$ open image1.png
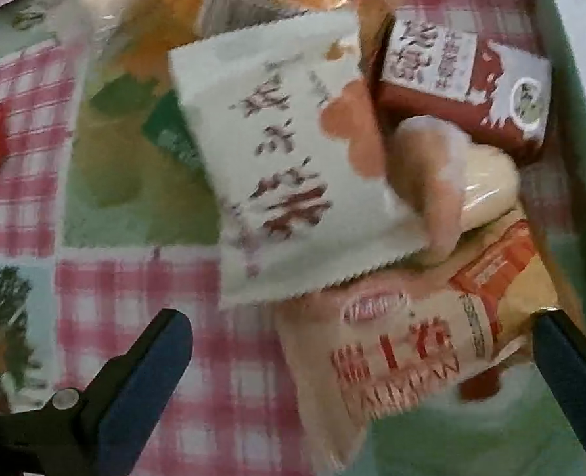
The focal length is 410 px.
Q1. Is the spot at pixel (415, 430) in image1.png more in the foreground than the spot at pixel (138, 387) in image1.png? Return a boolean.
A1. False

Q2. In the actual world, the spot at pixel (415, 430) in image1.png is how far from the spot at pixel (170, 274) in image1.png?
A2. Roughly 114 mm.

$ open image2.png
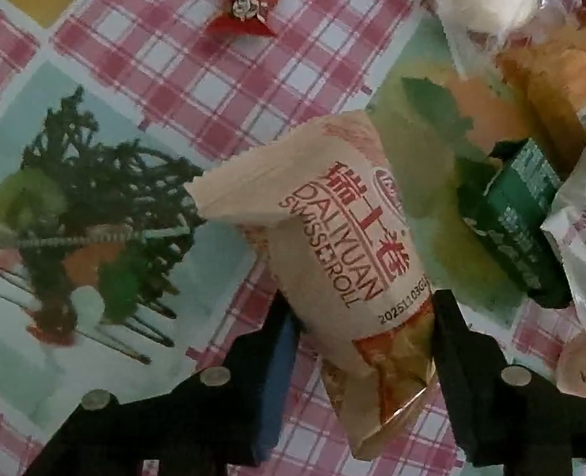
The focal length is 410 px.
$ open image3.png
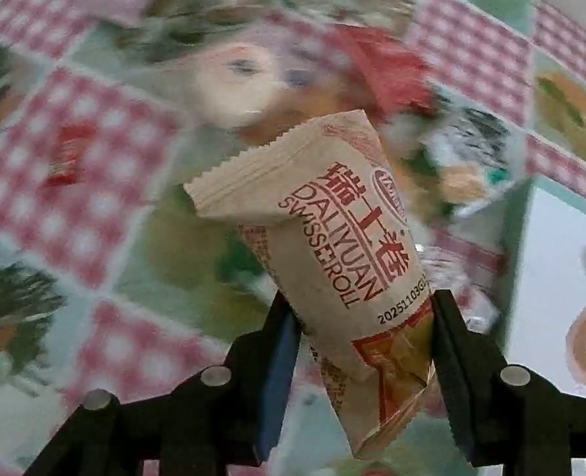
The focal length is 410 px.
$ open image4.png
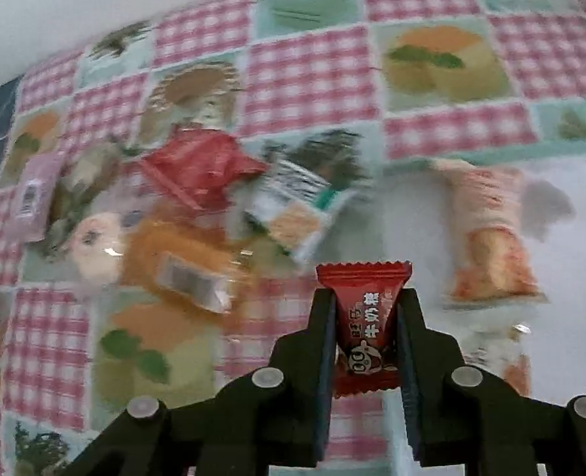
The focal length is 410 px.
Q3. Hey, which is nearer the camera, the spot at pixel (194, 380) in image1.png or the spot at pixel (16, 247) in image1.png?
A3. The spot at pixel (194, 380) in image1.png.

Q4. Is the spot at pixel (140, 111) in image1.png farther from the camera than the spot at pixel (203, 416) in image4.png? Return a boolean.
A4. True

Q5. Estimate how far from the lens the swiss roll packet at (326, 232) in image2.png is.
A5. Roughly 95 mm.

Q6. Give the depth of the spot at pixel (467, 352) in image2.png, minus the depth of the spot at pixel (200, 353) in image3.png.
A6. -127 mm.

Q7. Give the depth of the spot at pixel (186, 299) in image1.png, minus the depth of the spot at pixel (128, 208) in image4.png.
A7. -140 mm.

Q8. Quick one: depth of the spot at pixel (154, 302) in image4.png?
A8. Roughly 290 mm.

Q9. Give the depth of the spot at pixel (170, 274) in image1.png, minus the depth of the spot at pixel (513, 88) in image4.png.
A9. -124 mm.

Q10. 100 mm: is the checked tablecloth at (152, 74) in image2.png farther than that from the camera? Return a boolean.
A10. True

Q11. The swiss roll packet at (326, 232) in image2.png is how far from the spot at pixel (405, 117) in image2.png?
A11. Roughly 91 mm.

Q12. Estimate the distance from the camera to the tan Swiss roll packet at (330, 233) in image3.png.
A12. Roughly 96 mm.

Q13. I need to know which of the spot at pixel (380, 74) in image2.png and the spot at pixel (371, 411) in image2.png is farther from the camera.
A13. The spot at pixel (380, 74) in image2.png.

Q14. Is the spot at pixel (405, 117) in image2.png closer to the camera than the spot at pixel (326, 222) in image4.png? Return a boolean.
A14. True

